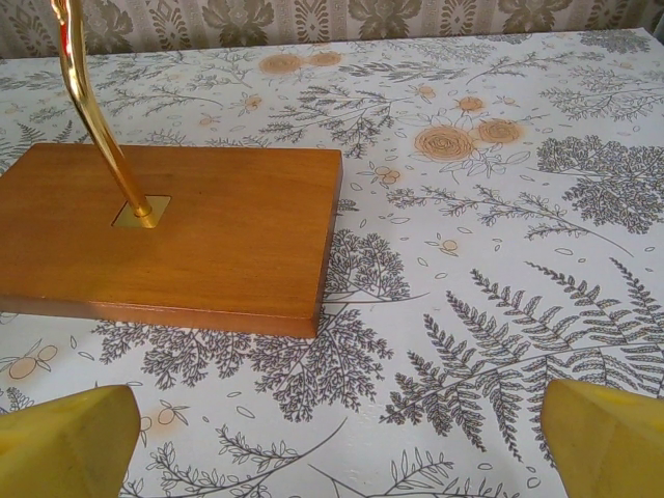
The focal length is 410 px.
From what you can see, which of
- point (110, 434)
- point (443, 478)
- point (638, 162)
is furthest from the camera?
point (638, 162)

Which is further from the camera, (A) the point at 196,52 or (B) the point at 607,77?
(A) the point at 196,52

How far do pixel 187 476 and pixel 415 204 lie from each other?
0.18 meters

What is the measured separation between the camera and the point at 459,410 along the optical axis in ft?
0.53

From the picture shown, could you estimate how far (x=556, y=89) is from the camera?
0.32m

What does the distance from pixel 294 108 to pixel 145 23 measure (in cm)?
20.7

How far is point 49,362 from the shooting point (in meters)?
0.18

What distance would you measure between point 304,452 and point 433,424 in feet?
0.17

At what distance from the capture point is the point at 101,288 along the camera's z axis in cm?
19.0

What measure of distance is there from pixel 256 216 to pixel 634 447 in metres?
0.18

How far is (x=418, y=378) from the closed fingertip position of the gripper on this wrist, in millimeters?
88

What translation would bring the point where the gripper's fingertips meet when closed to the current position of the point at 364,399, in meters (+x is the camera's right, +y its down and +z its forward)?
(0.011, 0.027, 0.074)

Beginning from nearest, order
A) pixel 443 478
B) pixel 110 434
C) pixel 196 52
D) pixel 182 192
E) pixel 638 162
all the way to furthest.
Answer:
1. pixel 110 434
2. pixel 443 478
3. pixel 182 192
4. pixel 638 162
5. pixel 196 52

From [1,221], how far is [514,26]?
0.45 metres

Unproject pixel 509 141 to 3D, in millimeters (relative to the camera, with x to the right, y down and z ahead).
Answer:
(120, -74, 277)

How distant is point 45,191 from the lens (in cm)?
23.9

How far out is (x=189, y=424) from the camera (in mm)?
164

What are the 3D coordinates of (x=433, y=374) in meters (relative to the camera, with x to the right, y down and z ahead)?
(0.042, 0.054, 0.173)

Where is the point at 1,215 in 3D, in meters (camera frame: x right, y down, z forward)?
(-0.189, -0.019, 0.227)

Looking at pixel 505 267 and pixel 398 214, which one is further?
pixel 398 214

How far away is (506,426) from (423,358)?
0.135 feet

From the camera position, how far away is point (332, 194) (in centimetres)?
22.3

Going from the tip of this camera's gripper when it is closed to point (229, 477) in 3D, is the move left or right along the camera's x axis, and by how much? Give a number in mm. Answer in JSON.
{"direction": "left", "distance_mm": 41}

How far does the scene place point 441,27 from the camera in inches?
15.56

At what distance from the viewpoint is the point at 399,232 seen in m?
0.23

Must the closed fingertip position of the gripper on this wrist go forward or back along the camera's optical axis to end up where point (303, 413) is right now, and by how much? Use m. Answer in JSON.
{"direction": "forward", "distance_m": 0.072}

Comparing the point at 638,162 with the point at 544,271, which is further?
the point at 638,162
